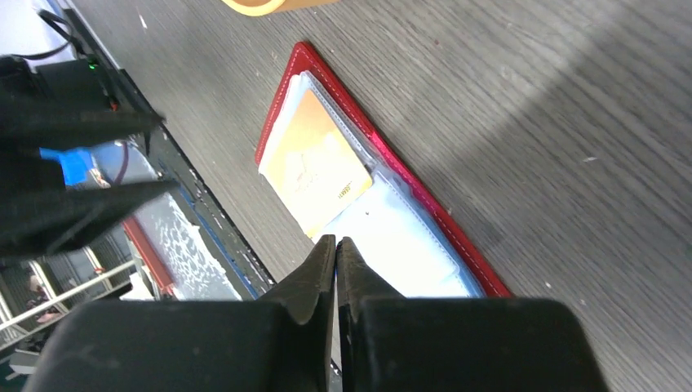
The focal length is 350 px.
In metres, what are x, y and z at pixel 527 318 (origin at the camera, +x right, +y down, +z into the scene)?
(0.017, 0.011, 0.033)

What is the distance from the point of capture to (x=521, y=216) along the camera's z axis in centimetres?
12.6

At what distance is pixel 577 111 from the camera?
100mm

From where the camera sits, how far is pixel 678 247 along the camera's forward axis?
0.10m

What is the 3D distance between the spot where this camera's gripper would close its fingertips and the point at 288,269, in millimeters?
157

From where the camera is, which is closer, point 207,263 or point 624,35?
point 624,35

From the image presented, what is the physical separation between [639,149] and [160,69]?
34.1cm

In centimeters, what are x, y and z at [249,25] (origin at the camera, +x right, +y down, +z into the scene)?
(-5.1, -9.6, 19.2)

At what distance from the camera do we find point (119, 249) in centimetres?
348.8

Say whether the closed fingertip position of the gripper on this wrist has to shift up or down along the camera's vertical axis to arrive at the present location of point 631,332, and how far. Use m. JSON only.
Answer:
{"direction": "down", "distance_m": 0.026}

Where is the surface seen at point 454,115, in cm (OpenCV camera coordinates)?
(4.1, -3.1, 12.8)

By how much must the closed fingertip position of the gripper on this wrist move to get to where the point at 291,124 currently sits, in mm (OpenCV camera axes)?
(-23, -58, 35)

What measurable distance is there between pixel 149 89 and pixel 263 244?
202 millimetres

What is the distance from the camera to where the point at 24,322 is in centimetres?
303.4

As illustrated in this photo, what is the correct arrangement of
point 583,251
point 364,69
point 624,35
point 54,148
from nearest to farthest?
1. point 624,35
2. point 583,251
3. point 364,69
4. point 54,148

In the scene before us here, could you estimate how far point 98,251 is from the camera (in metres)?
3.43

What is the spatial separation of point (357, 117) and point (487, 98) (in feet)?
0.19

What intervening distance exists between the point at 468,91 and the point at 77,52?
525 mm

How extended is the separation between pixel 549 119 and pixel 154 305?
0.11 m

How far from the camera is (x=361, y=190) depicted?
0.17 m

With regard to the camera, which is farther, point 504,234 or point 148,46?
point 148,46

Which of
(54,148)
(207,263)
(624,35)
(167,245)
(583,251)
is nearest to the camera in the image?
(624,35)

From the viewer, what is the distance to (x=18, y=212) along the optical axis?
160 millimetres

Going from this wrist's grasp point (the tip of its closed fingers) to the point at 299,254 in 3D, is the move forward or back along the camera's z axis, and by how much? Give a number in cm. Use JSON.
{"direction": "forward", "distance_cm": 11.8}

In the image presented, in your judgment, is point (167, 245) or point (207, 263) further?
point (167, 245)

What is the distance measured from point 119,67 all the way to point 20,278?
3877 millimetres

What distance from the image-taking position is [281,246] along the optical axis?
0.28 metres
